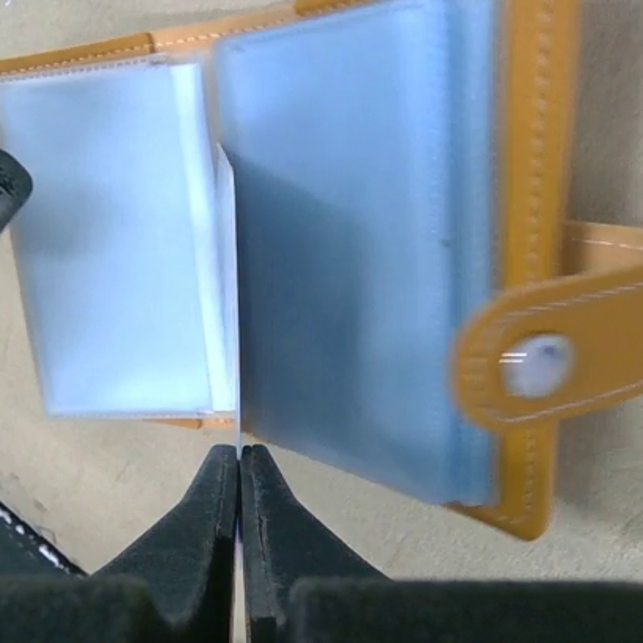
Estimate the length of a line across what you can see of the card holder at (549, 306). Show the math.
Real span ≈ 8.2 cm
Edge pixels: (240, 317), (576, 53)
Span in the image = sqrt((576 - 240)^2 + (317 - 53)^2) = 427 px
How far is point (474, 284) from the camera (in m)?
0.118
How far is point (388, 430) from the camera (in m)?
0.136
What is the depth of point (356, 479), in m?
0.179
